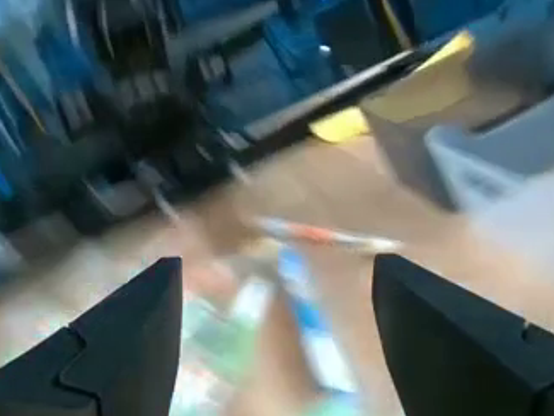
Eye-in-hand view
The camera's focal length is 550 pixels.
Operator: How far off is the spot at pixel (423,299) from whoever took this picture?
Robot: 8.7 cm.
Operator: How far off is the spot at pixel (486,398) from whoever took this picture?
Robot: 7.1 cm.
Operator: How far off is the spot at pixel (421,326) from whoever took this picture?
Robot: 8.7 cm.
